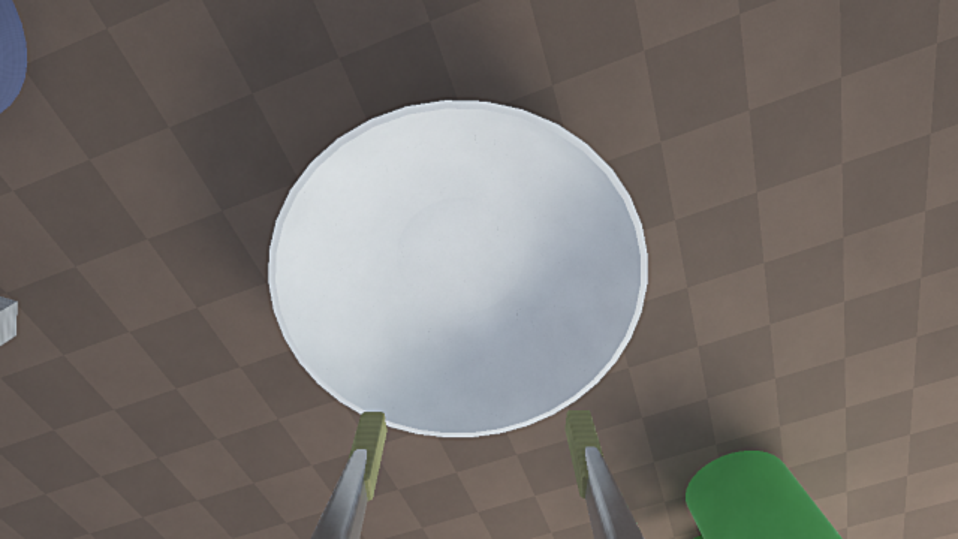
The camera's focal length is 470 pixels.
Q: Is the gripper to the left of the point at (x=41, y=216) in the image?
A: No.
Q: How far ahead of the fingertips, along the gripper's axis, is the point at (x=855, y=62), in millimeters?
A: 137 mm.
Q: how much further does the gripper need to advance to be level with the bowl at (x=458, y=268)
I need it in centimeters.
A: 12.3 cm.
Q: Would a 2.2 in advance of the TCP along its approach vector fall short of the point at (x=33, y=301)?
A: Yes.
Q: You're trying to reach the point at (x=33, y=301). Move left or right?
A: Left.
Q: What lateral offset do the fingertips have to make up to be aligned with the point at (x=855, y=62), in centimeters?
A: Right: 18.4 cm.
